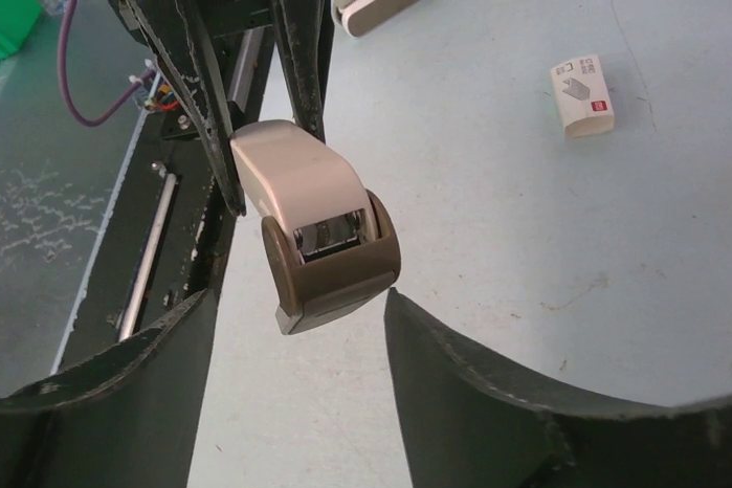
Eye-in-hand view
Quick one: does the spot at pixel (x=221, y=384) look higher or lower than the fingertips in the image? lower
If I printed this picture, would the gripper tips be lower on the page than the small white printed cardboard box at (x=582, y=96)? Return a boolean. true
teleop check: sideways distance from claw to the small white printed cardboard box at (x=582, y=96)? right by 19 centimeters
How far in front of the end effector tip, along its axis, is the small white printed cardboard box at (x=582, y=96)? 19 centimeters
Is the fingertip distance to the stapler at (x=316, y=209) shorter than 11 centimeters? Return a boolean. true
